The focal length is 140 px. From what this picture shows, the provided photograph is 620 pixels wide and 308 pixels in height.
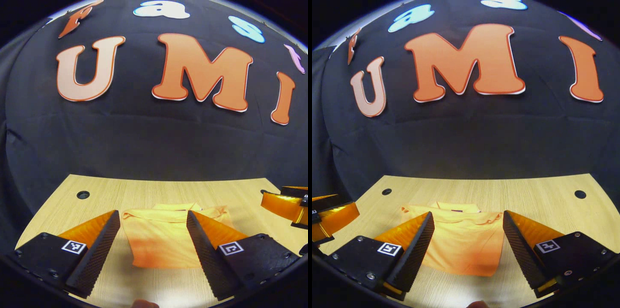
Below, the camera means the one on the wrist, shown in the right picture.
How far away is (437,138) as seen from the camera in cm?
49.4

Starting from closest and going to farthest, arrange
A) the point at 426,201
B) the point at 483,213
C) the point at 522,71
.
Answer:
the point at 522,71 → the point at 483,213 → the point at 426,201

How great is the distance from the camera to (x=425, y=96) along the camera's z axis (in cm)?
39.8

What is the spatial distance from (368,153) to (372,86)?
40.9cm

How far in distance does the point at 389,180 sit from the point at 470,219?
52.3cm

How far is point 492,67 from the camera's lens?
1.022ft

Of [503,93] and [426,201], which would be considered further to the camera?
[426,201]

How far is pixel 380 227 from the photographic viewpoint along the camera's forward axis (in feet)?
1.098

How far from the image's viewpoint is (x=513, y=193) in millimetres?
464

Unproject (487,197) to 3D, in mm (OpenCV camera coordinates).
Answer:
(78, 176, 467)

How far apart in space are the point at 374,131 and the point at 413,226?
1.982 ft

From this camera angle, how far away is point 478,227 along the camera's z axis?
0.325 metres

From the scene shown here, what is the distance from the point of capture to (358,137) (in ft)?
1.825

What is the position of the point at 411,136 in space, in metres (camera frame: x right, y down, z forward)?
(-0.216, -0.080, 0.509)

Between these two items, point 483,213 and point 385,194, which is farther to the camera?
point 385,194

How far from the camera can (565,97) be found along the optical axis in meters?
0.314

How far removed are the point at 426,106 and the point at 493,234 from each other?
479 mm

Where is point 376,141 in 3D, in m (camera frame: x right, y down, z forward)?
(-0.435, -0.075, 0.568)

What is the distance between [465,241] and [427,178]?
413mm

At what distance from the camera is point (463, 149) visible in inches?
19.83

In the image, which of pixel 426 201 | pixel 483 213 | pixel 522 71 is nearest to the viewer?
pixel 522 71

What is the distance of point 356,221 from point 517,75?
0.791 m
